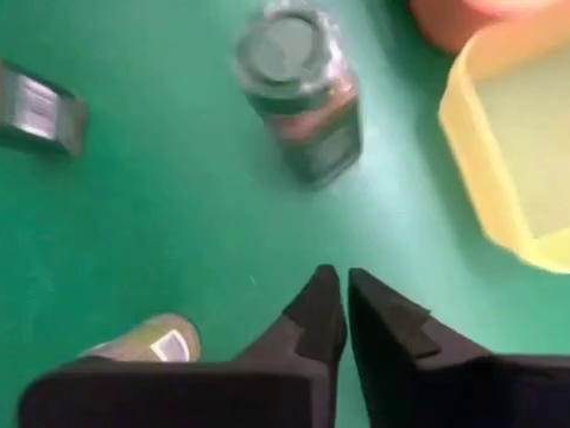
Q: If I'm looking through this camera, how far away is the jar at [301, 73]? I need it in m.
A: 0.145 meters
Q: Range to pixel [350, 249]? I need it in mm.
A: 254 millimeters
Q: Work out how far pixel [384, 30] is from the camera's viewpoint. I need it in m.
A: 0.257 meters
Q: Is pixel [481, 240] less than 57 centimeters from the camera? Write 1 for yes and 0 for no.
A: 1
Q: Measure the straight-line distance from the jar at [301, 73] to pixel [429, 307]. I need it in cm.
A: 17.6 centimeters
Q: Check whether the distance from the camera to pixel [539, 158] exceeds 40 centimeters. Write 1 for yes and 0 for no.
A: 0
